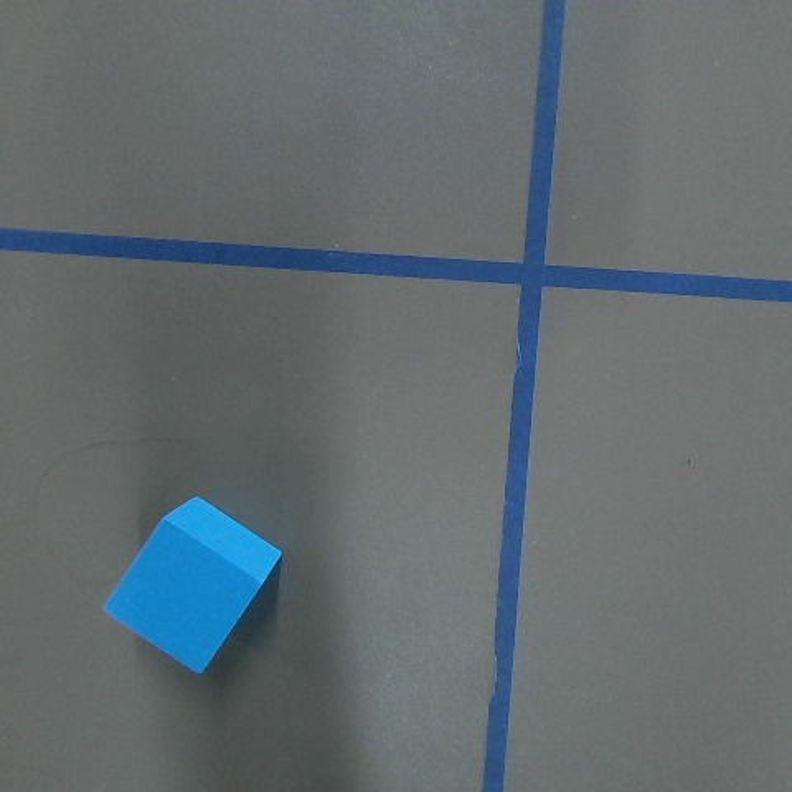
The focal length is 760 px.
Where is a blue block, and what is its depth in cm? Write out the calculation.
Pixel: (202, 568)
Edge pixels: (151, 643), (233, 519)
Span in the image = √((233 - 151)² + (643 - 519)²) = 149 px
Real span ≈ 6.7 cm
Distance = focal length × real span / span in the image = 760 × 6.7 / 149 = 34.2 cm
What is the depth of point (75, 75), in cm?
36.3
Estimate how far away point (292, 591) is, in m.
0.38
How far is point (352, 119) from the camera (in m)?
0.36
